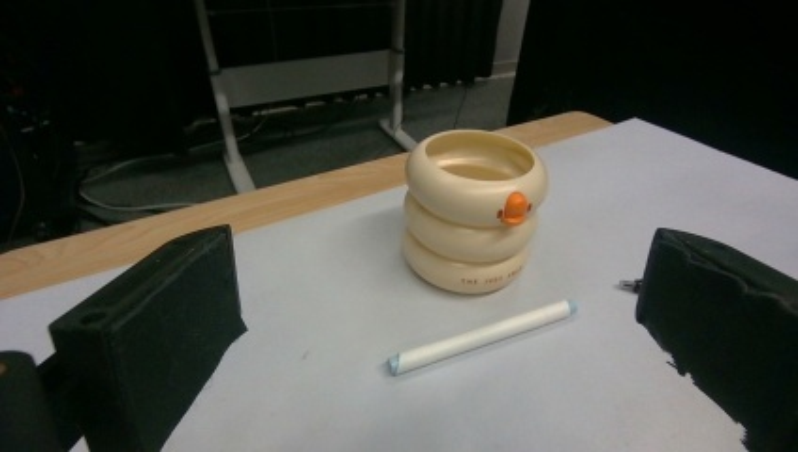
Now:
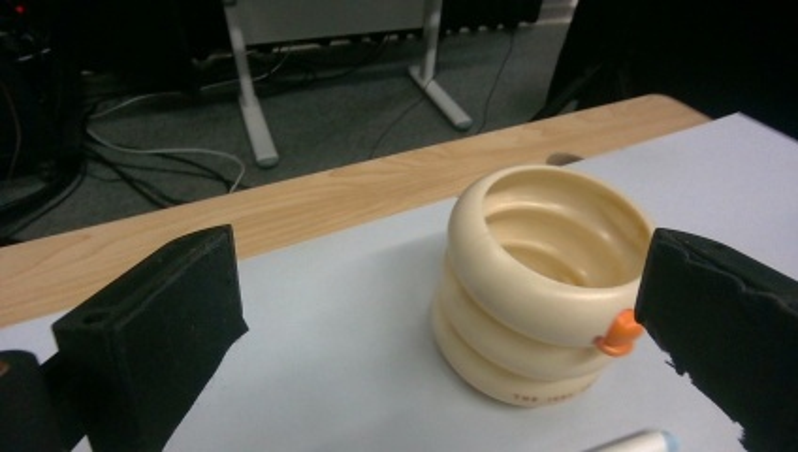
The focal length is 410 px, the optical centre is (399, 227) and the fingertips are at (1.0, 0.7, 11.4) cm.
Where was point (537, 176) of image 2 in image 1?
[464, 138]
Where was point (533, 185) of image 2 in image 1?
[463, 147]
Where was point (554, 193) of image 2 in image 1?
[477, 150]
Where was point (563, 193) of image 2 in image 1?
[483, 149]
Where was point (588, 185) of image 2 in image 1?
[498, 140]
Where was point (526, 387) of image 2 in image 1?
[469, 271]
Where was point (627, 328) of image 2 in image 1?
[516, 202]
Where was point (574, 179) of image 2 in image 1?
[489, 138]
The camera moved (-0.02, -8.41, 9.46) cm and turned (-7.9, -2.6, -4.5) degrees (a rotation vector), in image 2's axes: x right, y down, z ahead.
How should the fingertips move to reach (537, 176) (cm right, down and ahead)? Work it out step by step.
Same point in image 1: (464, 138)
Lens distortion: small
Corrected for the turn = (464, 138) rotated by (7.9, 2.6, 4.5) degrees = (496, 82)
Disparity in y = 82 − 176 = -94 px
Pixels from centre = 82 − 227 = -145 px
Depth = (focal length × move down − pixels from centre × move ahead) ÷ disparity = (410 × (-8.41) − (-145) × 9.46) ÷ (-94) = (-3448.1 − (-1371.7)) ÷ (-94) = -2076.4 ÷ (-94) = 22.1 cm
Right of the camera = (x − centre x) × depth ÷ focal length = (537 − 399) × 22.1 ÷ 410 = 7.4 cm
Down from the camera = (y − centre y) × depth ÷ focal length = (176 − 227) × 22.1 ÷ 410 = -2.7 cm
Offset = (right, down, depth) − fingertips = (7.4, -2.7, 22.1) − (1.0, 0.7, 11.4) = (6.4, -3.4, 10.7) cm
If I closed now, would that point be between the fingertips? no
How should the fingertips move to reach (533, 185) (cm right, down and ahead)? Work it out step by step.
Same point in image 1: (463, 147)
Lens distortion: small
Corrected for the turn = (463, 147) rotated by (7.9, 2.6, 4.5) degrees = (494, 92)
Disparity in y = 92 − 185 = -93 px
Pixels from centre = 92 − 227 = -135 px
Depth = (focal length × move down − pixels from centre × move ahead) ÷ disparity = (410 × (-8.41) − (-135) × 9.46) ÷ (-93) = (-3448.1 − (-1277.1)) ÷ (-93) = -2171 ÷ (-93) = 23.3 cm
Right of the camera = (x − centre x) × depth ÷ focal length = (533 − 399) × 23.3 ÷ 410 = 7.6 cm
Down from the camera = (y − centre y) × depth ÷ focal length = (185 − 227) × 23.3 ÷ 410 = -2.4 cm
Offset = (right, down, depth) − fingertips = (7.6, -2.4, 23.3) − (1.0, 0.7, 11.4) = (6.6, -3.1, 11.9) cm
If I closed now, would that point be between the fingertips? no
